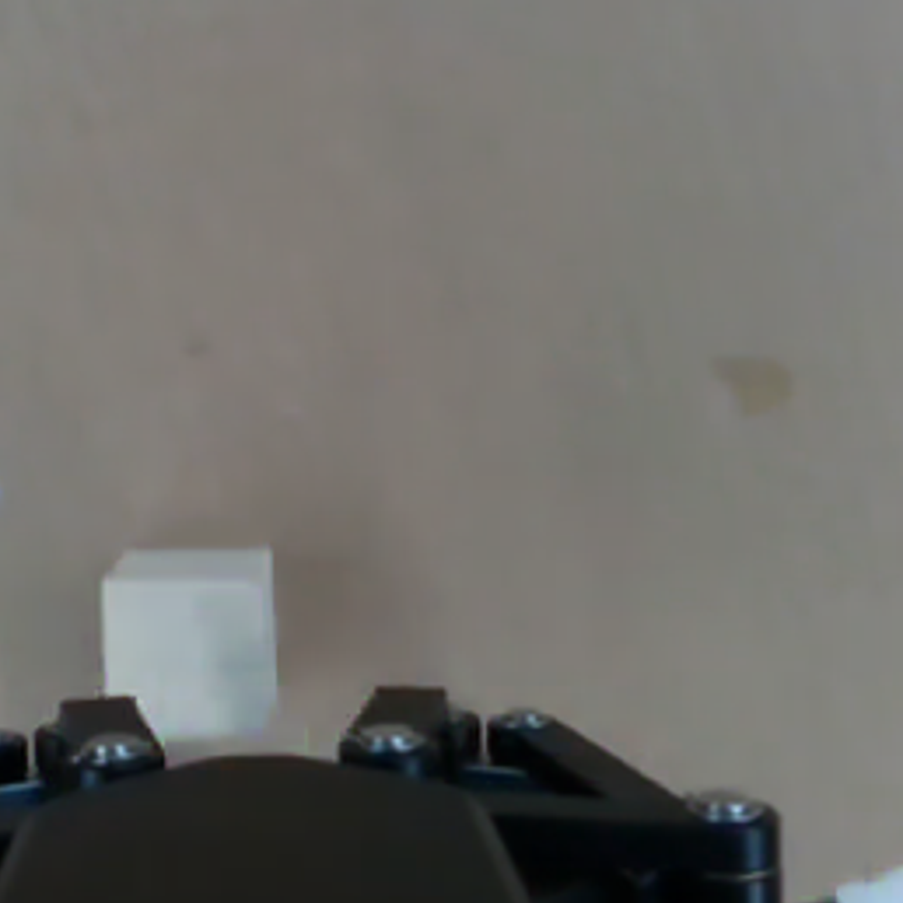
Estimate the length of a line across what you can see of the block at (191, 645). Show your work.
Actual size ≈ 3.3 cm
Edges: (103, 645), (274, 645)
Size in pixels = 274 − 103 = 171 px
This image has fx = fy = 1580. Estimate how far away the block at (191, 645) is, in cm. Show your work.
Depth = focal length × actual size ÷ size in pixels = 1580 × 3.3 ÷ 171 = 30.5 cm
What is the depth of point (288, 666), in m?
0.338
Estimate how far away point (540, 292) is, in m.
0.331
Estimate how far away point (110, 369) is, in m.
0.334
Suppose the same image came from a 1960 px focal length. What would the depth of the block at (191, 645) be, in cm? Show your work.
Depth = focal length × actual size ÷ size in pixels = 1960 × 3.3 ÷ 171 = 37.8 cm
